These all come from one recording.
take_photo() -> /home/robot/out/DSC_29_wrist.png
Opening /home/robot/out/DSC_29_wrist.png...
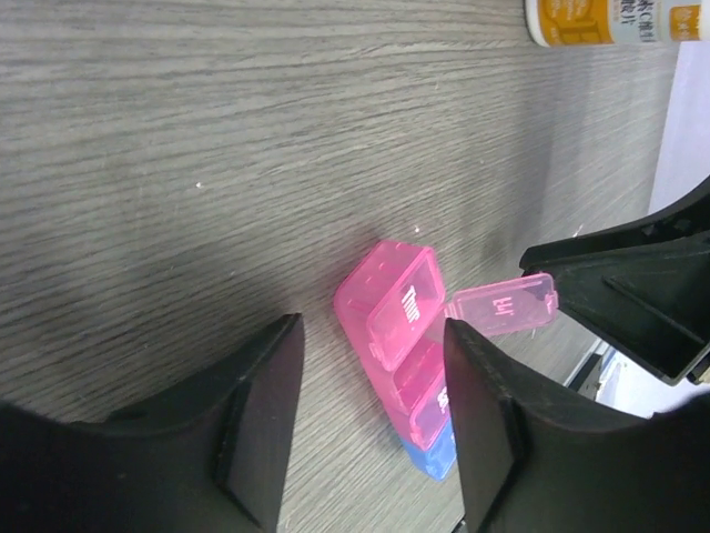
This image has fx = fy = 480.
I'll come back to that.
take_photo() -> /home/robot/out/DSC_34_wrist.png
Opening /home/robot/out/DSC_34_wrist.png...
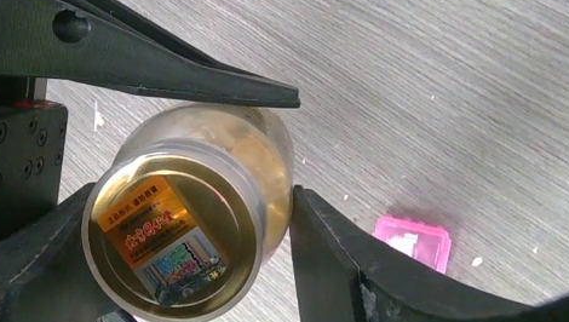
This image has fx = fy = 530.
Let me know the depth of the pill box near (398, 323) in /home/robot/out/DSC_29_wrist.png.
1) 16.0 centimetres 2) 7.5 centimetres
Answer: 1)
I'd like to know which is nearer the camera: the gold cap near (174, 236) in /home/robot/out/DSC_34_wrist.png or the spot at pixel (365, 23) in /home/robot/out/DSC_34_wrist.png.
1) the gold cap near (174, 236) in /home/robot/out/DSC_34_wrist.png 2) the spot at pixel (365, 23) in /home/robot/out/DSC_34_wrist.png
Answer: 1)
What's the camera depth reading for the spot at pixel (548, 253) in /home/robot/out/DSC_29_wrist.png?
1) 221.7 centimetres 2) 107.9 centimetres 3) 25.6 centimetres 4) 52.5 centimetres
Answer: 3)
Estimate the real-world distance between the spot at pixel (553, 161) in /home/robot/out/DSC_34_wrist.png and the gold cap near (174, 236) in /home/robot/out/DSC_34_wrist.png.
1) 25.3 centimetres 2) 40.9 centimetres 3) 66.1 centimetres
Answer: 1)
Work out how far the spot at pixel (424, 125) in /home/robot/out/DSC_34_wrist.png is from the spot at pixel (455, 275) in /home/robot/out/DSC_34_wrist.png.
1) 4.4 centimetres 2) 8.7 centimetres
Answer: 2)
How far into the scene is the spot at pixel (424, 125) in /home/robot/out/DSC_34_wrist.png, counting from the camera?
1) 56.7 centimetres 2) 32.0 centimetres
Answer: 2)
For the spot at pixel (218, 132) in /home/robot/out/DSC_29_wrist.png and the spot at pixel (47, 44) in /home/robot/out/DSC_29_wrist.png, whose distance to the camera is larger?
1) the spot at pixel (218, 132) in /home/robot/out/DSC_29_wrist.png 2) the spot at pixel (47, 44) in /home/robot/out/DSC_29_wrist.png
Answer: 1)
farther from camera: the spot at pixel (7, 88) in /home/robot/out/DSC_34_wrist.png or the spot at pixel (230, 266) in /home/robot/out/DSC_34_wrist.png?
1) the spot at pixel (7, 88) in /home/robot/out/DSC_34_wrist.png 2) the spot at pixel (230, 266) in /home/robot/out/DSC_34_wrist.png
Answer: 1)
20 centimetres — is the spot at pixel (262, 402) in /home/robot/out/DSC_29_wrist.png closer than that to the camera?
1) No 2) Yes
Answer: 2)
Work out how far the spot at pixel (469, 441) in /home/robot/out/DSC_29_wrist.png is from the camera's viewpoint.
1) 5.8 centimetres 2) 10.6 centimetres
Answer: 2)
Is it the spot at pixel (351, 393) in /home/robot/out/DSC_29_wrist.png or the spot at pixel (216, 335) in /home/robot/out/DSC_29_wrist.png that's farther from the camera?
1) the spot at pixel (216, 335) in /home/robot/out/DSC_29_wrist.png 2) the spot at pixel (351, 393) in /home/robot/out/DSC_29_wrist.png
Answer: 2)
